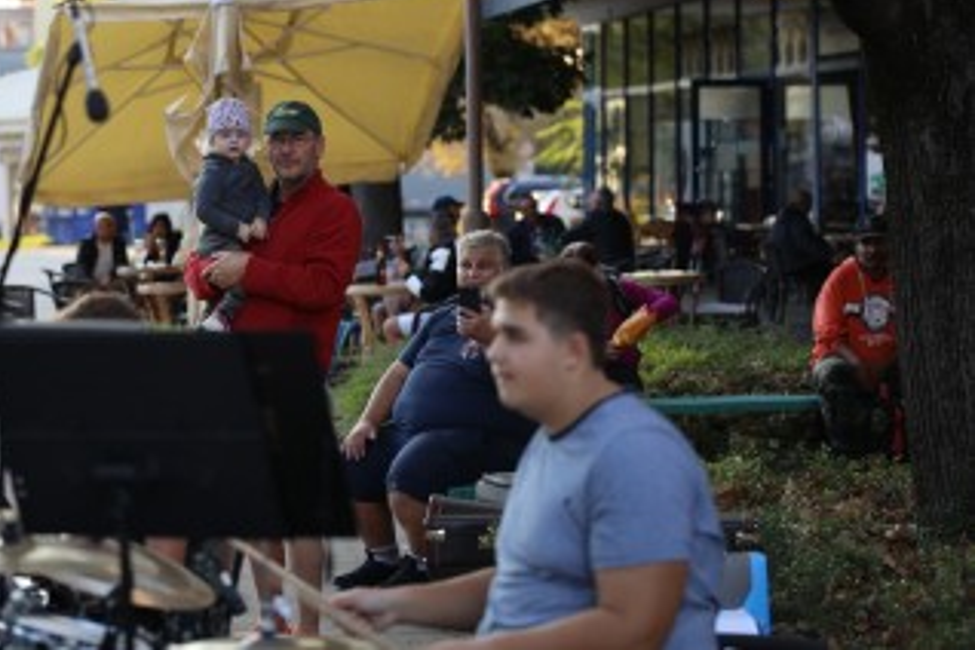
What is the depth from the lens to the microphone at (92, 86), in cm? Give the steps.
Opposite edges: (79, 0), (99, 124)
Actual span across the line of sight ≈ 25.5 cm
Apparent span = √((99 - 79)² + (124 - 0)²) = 126 px
Focal length ≈ 2570 px
Distance = focal length · actual span / apparent span = 2570 · 25.5 / 126 = 520.1 cm
